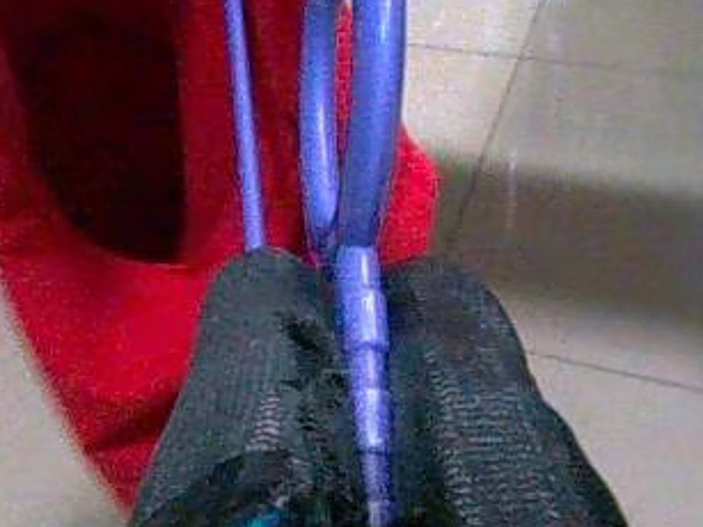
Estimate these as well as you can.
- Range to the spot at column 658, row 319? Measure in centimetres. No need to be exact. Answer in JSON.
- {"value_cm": 106}
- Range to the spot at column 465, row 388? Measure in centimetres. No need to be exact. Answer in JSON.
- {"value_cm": 7}
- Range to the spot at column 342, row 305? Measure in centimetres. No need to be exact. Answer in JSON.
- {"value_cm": 8}
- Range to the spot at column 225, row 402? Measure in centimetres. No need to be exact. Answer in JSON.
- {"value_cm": 7}
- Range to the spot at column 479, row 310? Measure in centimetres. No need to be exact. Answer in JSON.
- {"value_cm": 8}
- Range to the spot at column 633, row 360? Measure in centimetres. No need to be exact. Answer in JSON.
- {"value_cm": 103}
